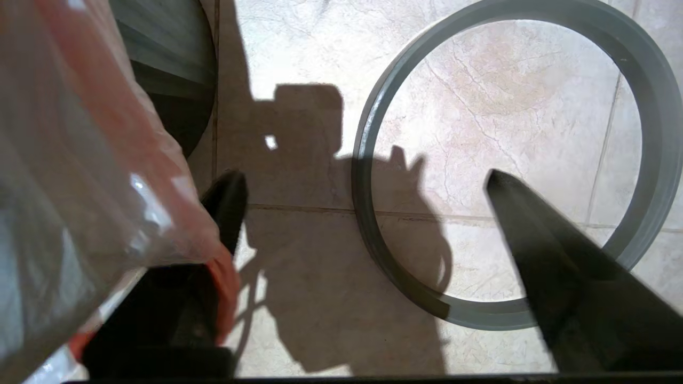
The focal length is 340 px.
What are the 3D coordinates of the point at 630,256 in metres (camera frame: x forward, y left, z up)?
(0.299, -0.255, -0.056)

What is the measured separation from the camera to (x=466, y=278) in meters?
0.292

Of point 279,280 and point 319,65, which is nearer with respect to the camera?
point 319,65

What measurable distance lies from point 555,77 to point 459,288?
0.602ft

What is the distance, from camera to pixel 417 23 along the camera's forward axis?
23.9 centimetres

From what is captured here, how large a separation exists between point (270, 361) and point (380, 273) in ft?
0.392

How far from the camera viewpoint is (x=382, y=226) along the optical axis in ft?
0.901

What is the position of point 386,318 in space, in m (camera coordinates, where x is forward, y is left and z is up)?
(0.293, -0.038, -0.108)

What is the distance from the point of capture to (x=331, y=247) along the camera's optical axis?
274mm

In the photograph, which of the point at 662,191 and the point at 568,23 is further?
the point at 662,191

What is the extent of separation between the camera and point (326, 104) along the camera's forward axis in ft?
0.812

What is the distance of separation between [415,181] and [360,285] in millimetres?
96

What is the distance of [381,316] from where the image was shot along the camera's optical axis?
0.958ft

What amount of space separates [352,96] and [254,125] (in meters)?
0.073

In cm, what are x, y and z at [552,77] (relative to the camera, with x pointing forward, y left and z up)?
(25.8, -16.0, 8.7)

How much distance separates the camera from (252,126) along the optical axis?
24.6 centimetres

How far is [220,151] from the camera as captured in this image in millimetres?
247

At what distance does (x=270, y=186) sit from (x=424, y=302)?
0.506 ft

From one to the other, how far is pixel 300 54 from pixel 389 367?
0.881 feet

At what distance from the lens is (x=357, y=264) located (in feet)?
0.917
